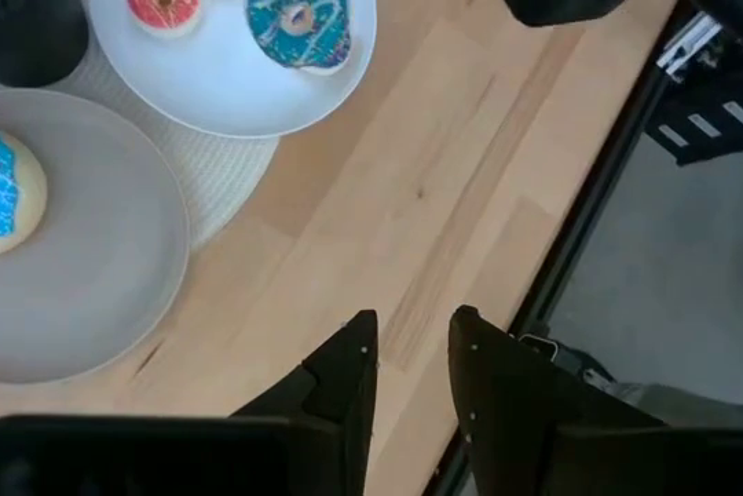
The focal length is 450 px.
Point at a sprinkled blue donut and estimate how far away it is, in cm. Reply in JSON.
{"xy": [317, 47], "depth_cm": 32.4}
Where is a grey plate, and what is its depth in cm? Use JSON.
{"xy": [29, 316], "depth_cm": 28.9}
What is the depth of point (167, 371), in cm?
31.2
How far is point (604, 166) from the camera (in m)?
0.402
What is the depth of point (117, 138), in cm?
30.0
